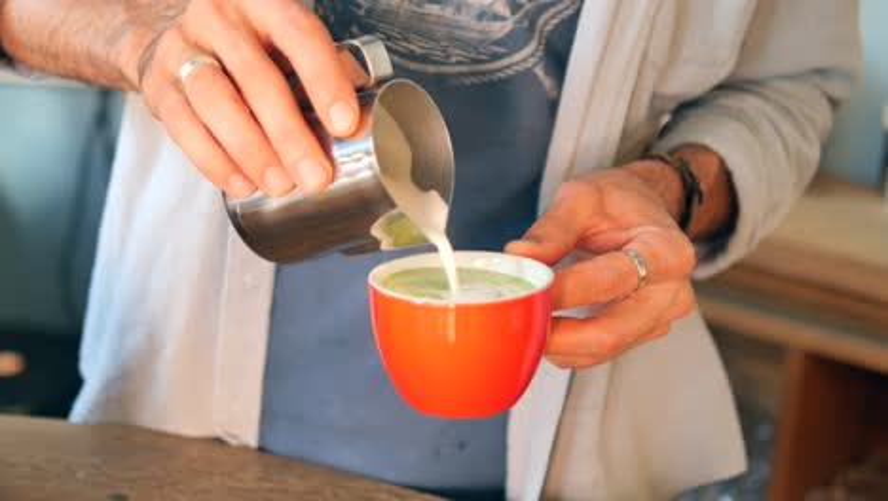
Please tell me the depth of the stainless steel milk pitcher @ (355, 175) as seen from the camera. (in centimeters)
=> 80.4 cm.
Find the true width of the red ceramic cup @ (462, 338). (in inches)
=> 3.3 in.
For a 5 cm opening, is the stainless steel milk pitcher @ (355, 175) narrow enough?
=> Nope.
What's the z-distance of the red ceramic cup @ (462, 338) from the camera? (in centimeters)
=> 81.0 cm.
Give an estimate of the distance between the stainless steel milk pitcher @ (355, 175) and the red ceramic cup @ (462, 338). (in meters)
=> 0.093 m.
